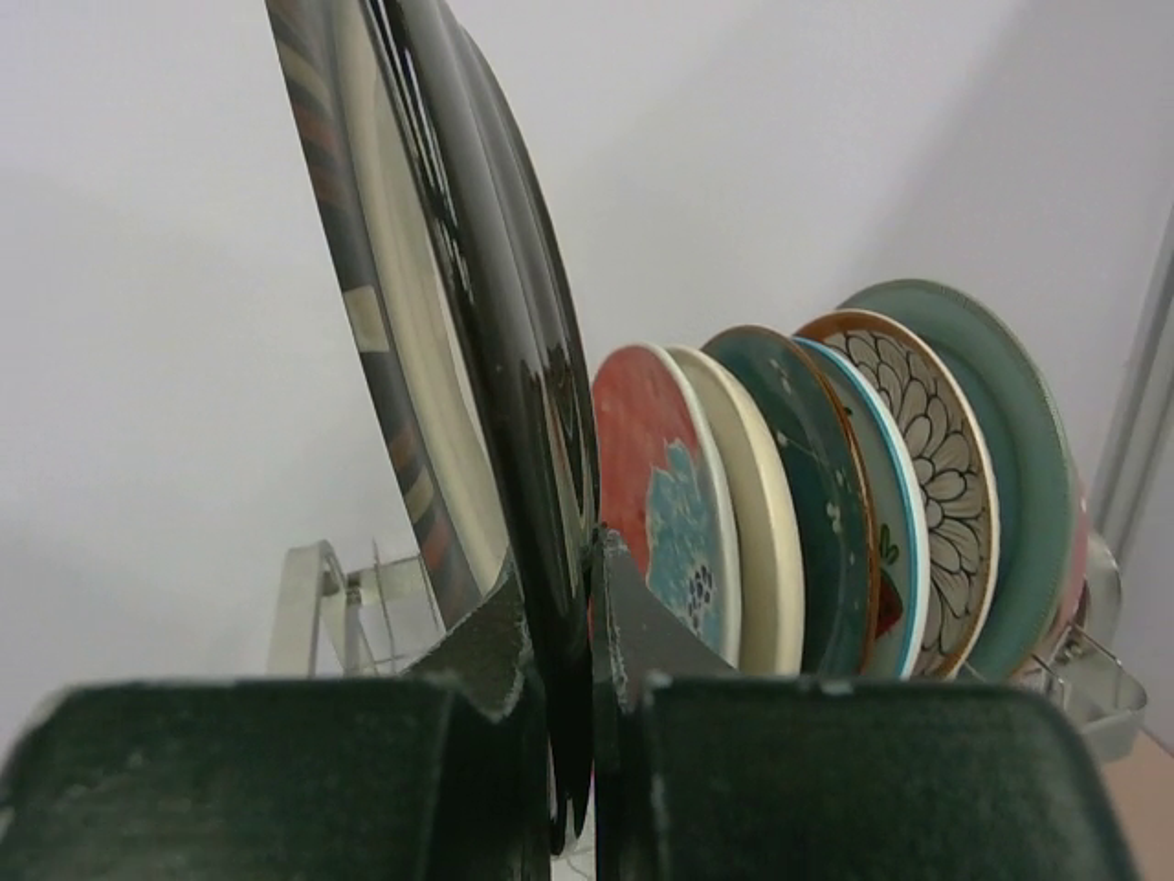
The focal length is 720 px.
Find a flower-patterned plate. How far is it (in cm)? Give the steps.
Position in the image: (927, 404)
Opposite edges: (866, 313), (977, 638)
Apparent span = √((977 − 866)² + (638 − 313)²) = 343 px
Actual span ≈ 15.8 cm
Distance = focal length × actual span ÷ apparent span = 720 × 15.8 ÷ 343 = 33.2 cm
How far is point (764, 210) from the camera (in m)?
0.453
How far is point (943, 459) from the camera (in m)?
0.343
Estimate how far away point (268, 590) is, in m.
0.489
